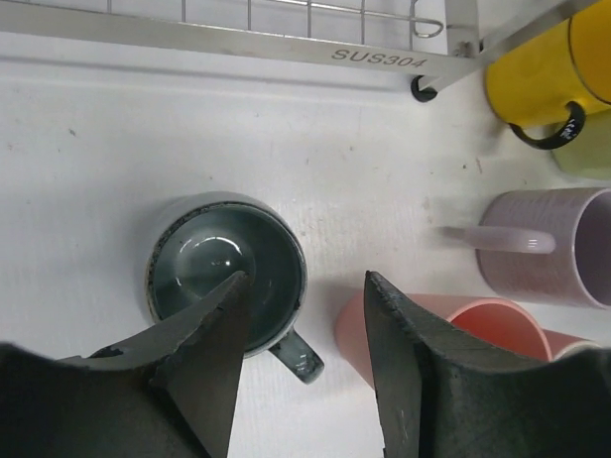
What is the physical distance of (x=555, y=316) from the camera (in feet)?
1.231

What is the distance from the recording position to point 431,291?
330 mm

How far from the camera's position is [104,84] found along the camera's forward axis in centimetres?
25.2

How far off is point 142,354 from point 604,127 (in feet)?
1.256

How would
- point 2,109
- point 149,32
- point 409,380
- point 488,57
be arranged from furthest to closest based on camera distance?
point 488,57 → point 2,109 → point 149,32 → point 409,380

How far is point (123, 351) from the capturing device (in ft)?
0.244

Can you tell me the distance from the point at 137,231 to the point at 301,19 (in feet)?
0.652

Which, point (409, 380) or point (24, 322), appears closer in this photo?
point (409, 380)

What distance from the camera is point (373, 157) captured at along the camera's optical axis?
12.37 inches

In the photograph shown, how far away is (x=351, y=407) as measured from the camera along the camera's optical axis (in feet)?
0.996

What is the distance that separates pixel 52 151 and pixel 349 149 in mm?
204

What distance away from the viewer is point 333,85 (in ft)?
0.998

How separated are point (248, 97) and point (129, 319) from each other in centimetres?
17.4

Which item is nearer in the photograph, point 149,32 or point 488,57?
point 149,32

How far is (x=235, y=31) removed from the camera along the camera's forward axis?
20.7 cm

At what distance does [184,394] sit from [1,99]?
0.831 ft

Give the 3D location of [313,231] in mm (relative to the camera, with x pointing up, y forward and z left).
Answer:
(-2, 296, -6)

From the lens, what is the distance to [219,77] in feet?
0.905

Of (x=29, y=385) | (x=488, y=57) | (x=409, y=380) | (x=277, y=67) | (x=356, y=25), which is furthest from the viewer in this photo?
(x=356, y=25)

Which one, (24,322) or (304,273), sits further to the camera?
(24,322)

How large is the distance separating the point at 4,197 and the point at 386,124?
27.0 cm

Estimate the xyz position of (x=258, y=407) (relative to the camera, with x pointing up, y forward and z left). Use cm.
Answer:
(-13.0, 28.0, 3.4)

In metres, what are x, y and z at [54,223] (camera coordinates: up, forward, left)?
(0.003, 0.242, 0.157)
